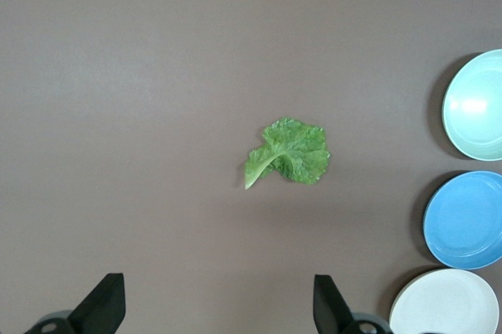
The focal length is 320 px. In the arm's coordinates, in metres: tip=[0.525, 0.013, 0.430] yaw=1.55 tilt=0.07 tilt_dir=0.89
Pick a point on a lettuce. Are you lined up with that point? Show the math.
Lettuce: pixel (294, 151)
Spot straight below the gripper: (221, 175)
Error right in the picture ≈ 0.134 m
Error up in the picture ≈ 0.043 m
Picture right, in the arm's axes = (cos(yaw), sin(yaw)) = (cos(1.55), sin(1.55)) = (0.021, 1.000)
Picture up, in the arm's axes = (-sin(yaw), cos(yaw)) = (-1.000, 0.021)
Move = error right × picture right + error up × picture up = 0.134 × (0.021, 1.000) + 0.043 × (-1.000, 0.021) = (-0.040, 0.135) m
New position = tip + move = (0.525, 0.013) + (-0.040, 0.135) = (0.485, 0.148) m
Length of the move = √((-0.040)² + 0.135²) = 0.141 m
Lined up (within 0.02 m)? 0.141 ≥ 0.02, so no
